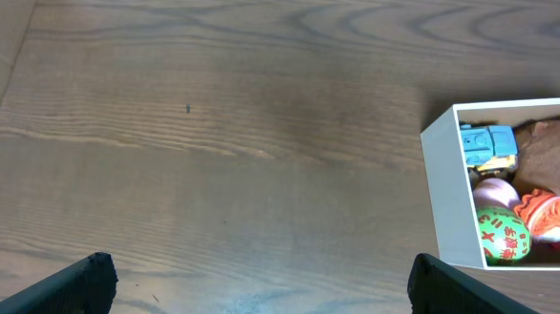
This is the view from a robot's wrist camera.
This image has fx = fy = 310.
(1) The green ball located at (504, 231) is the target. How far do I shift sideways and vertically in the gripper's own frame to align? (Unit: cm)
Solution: right 26.4, down 13.9
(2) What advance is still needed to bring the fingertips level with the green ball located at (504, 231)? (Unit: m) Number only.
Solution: 0.190
